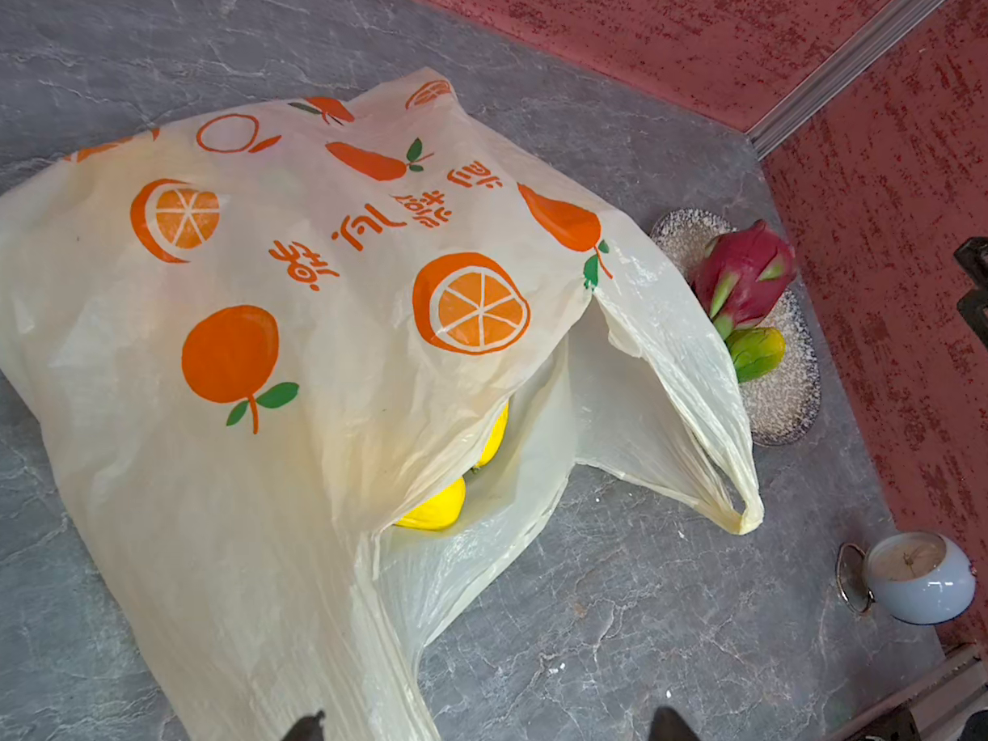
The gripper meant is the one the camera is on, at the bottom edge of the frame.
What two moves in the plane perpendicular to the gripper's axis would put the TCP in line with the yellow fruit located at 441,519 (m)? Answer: 0.027 m left, then 0.105 m down.
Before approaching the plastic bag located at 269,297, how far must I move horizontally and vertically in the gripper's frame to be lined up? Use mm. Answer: 93 mm left, then 30 mm up.
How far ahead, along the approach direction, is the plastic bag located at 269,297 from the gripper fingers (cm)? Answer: Roughly 17.0 cm.
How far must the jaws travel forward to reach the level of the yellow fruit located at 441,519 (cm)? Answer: Roughly 20.8 cm.
